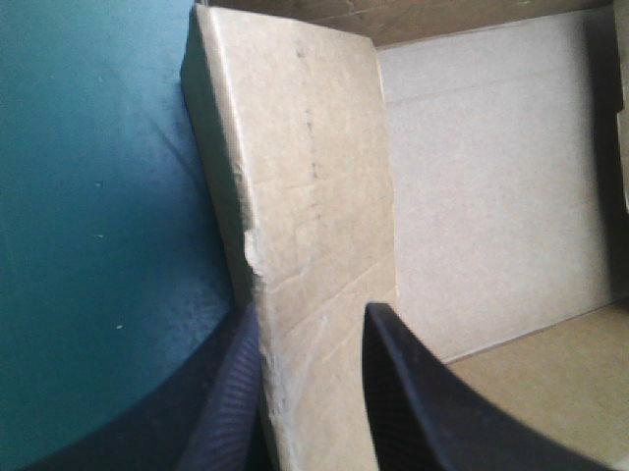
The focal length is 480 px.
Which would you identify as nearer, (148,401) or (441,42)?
(148,401)

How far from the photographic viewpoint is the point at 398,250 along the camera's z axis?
262 millimetres

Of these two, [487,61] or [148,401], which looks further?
[487,61]

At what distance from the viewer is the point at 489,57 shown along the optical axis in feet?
0.88

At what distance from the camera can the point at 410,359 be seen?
0.09 metres

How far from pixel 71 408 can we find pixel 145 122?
13.8 centimetres

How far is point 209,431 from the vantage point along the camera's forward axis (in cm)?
6.8

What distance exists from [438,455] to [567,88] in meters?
0.28

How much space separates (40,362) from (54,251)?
51 millimetres

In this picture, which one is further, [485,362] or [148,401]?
[485,362]

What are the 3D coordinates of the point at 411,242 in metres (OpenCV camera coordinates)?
(0.055, 0.017, 0.263)

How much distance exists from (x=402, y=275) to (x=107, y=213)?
5.98 inches

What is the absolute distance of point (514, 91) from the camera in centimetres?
27.4

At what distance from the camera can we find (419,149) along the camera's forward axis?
0.26 meters

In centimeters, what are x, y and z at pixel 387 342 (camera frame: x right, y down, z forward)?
(1.5, 2.6, 9.5)

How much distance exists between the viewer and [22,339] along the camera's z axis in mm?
220

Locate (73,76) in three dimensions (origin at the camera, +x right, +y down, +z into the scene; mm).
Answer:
(-105, -60, 217)

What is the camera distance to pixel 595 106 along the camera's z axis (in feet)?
0.95

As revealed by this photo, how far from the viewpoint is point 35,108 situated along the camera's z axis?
21.4cm

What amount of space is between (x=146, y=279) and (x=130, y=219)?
3.0 cm

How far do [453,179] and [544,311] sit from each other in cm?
10.1
